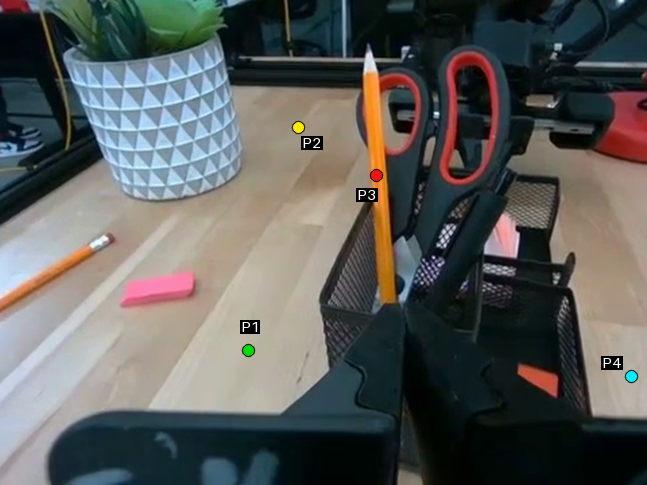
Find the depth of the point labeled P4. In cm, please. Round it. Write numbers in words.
twenty-three centimetres
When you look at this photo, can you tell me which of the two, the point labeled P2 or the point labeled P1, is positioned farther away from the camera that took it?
the point labeled P2
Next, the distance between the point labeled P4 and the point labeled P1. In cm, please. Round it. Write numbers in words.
twenty-two centimetres
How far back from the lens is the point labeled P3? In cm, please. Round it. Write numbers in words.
twenty centimetres
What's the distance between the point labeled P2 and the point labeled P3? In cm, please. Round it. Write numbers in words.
thirty-seven centimetres
